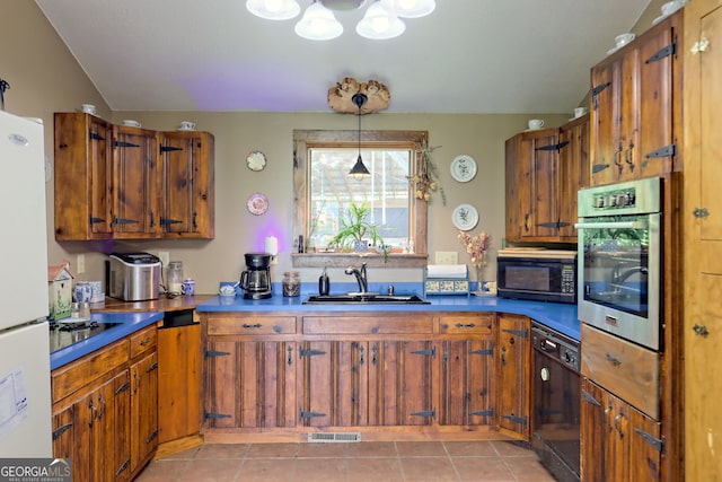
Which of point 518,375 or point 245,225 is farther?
point 245,225

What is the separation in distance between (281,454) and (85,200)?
81.1 inches

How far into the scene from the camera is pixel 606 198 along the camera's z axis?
186cm

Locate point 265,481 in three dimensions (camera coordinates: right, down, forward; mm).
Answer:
(-555, 1398, 2502)

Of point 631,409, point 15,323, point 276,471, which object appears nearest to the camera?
point 15,323

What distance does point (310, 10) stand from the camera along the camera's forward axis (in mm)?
1857

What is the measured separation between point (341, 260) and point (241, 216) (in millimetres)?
881

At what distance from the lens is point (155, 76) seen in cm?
311

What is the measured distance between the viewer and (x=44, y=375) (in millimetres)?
1478

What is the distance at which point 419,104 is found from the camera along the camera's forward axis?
3.42 metres

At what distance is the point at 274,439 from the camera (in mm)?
2945

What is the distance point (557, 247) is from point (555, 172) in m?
0.71

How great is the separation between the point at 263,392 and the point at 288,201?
1468 millimetres

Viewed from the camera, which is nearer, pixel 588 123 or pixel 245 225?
pixel 588 123

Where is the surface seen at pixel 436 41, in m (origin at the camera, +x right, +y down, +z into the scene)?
(0.50, -1.33, 2.87)

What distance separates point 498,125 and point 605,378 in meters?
2.26

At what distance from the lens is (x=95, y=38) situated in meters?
2.80

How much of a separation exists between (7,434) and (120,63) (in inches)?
101

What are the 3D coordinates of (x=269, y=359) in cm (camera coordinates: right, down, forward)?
(-63, 81, 293)

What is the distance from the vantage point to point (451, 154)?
3.54 metres

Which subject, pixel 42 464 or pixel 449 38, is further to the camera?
pixel 449 38

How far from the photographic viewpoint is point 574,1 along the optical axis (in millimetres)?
2588

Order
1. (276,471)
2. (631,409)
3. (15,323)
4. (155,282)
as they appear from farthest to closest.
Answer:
(155,282) → (276,471) → (631,409) → (15,323)
